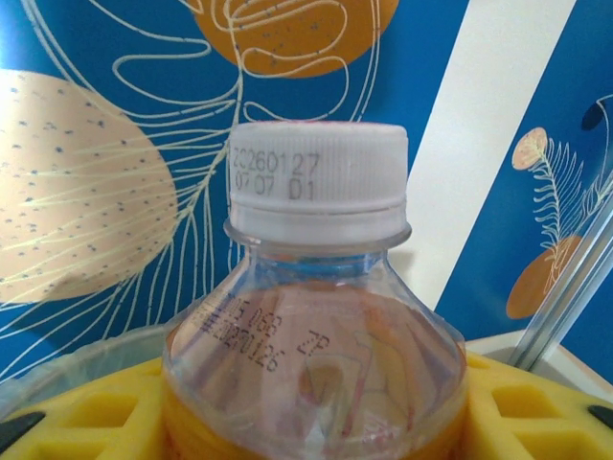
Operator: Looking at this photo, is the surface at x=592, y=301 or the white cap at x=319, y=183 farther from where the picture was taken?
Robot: Comparing the surface at x=592, y=301 with the white cap at x=319, y=183, the object at greater depth is the surface at x=592, y=301.
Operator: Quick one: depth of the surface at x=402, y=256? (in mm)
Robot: The surface at x=402, y=256 sits 429 millimeters from the camera.
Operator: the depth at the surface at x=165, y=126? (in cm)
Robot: From the lens, the surface at x=165, y=126 is about 26.1 centimeters away.
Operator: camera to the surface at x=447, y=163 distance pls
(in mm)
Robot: The surface at x=447, y=163 has a depth from the camera of 385 millimeters.
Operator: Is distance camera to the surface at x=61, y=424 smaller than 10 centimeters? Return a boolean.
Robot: True
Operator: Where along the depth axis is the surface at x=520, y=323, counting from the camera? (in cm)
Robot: The distance between the lens and the surface at x=520, y=323 is 63.6 centimeters.
